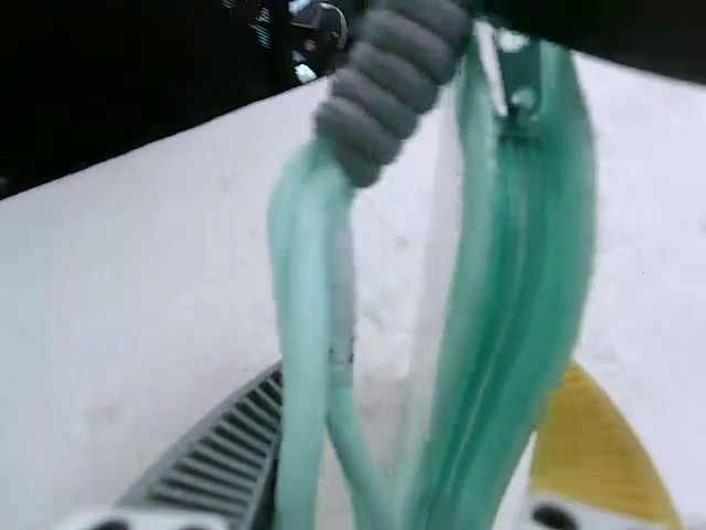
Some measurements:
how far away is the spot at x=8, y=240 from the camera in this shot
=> About 16.3 inches from the camera.
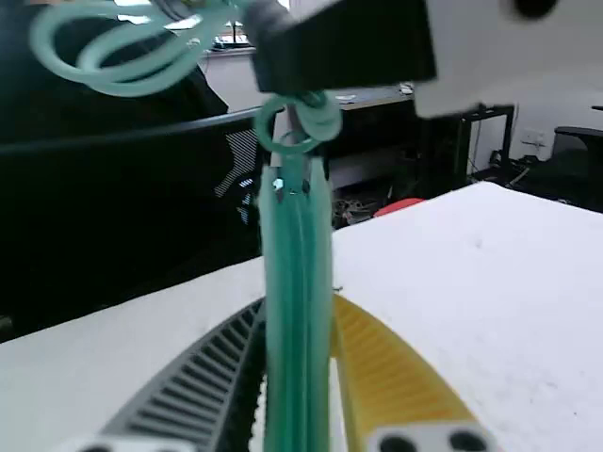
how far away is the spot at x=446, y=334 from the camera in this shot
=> About 16.7 inches from the camera.
